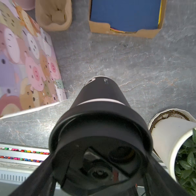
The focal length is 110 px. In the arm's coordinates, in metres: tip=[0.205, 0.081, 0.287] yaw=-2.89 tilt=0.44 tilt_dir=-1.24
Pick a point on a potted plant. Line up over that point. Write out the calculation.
Potted plant: at (194, 144)
Going straight down, the gripper lands at: (101, 107)
Gap right in the picture: about 0.198 m
Gap up in the picture: about -0.052 m
Picture right, in the arm's axes = (cos(yaw), sin(yaw)) = (cos(-2.89), sin(-2.89)) = (-0.969, -0.249)
Picture up, in the arm's axes = (-sin(yaw), cos(yaw)) = (0.249, -0.969)
Move = gap right * picture right + gap up * picture up = 0.198 * (-0.969, -0.249) + (-0.052) * (0.249, -0.969) = (-0.205, 0.001) m
Target = tip + move = (0.205, 0.081) + (-0.205, 0.001) = (0.000, 0.082) m
Length of the move = sqrt((-0.205)^2 + 0.001^2) = 0.205 m
Lined up before the move (within 0.02 m)? 0.205 >= 0.02, so no
